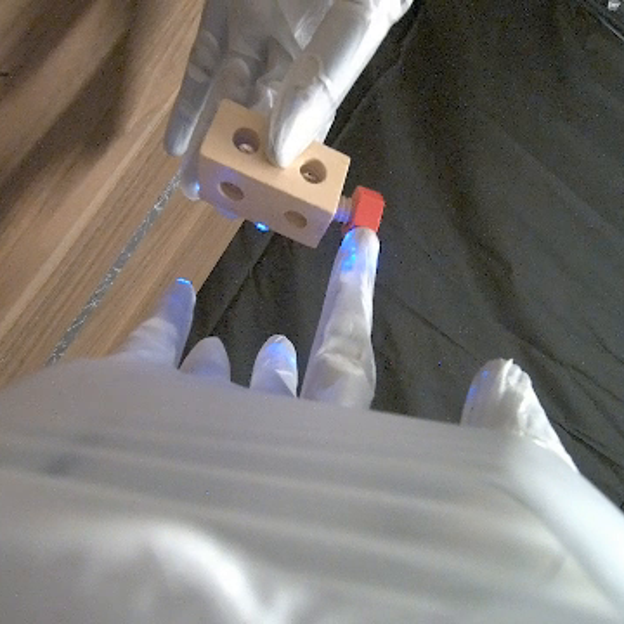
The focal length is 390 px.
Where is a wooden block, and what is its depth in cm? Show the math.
Location: (283, 198)
Opposite edges: (202, 143), (337, 207)
Span in the image = sqrt((337 - 202)^2 + (207 - 143)^2) = 149 px
Physical span: about 6.1 cm
Distance from the camera = focal length * physical span / span in the image = 390 * 6.1 / 149 = 16.0 cm
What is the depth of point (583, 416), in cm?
68.3
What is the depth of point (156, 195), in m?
0.356
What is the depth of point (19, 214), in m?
0.229
